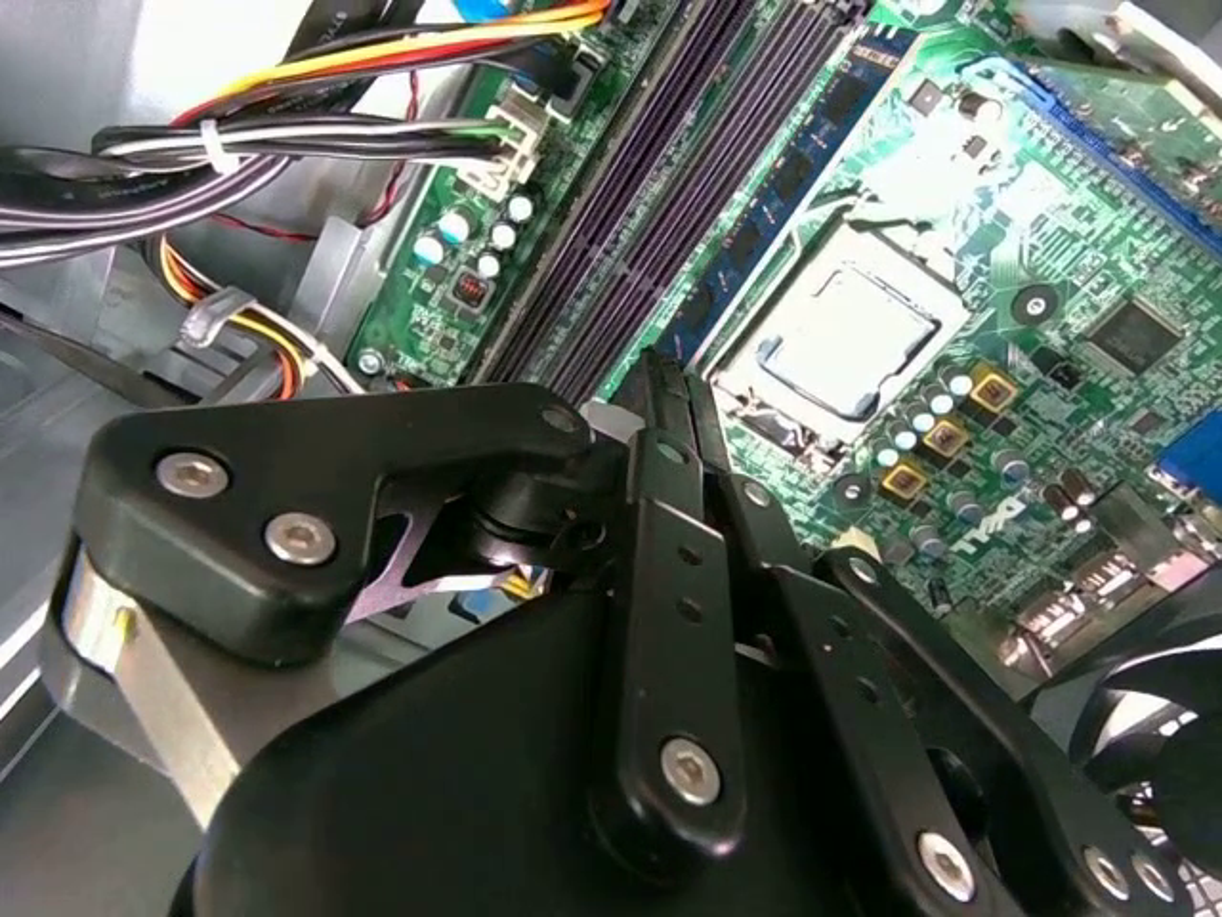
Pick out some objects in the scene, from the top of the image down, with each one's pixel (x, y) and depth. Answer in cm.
1. blue RAM module: [875, 56], 17.5 cm
2. white cable connector: [226, 163], 14.5 cm
3. power cable bundle: [134, 182], 14.7 cm
4. green motherboard: [959, 314], 20.3 cm
5. black cooling fan: [1165, 774], 17.3 cm

